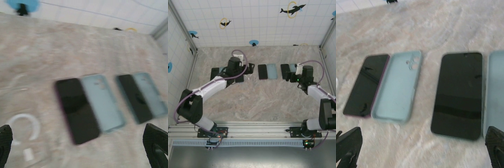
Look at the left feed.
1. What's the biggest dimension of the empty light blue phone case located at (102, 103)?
14.8 cm
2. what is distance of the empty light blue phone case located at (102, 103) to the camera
34.7 cm
